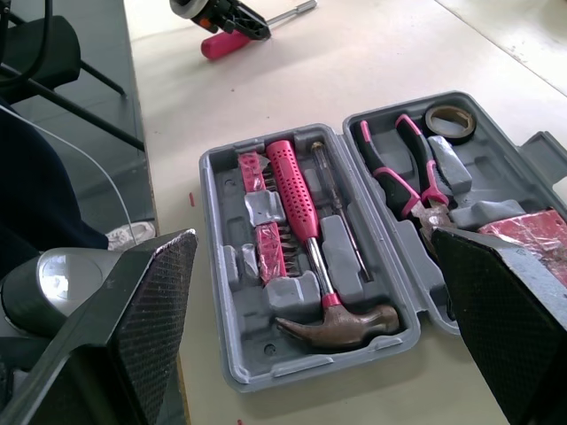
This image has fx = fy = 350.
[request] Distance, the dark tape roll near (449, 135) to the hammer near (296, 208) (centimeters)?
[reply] I get 15 cm.
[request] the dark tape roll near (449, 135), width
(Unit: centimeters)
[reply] About 4 cm, judging by the image.
